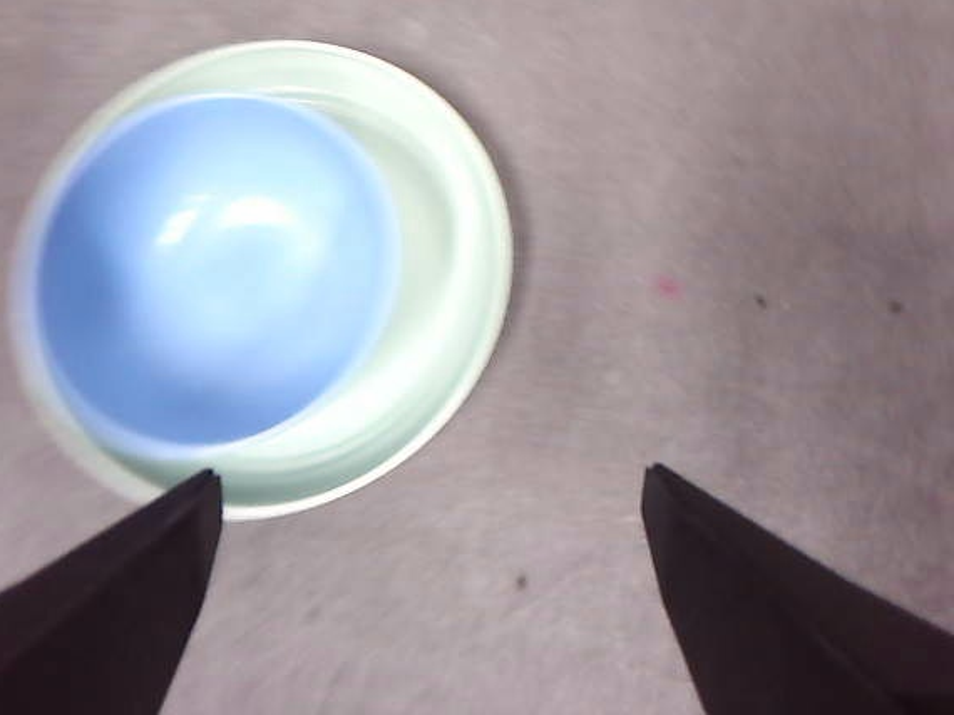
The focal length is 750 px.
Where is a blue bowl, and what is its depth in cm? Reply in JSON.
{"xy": [215, 262], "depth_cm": 33.6}
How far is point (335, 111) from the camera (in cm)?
34.5
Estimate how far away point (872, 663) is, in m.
0.070
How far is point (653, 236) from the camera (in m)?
0.328
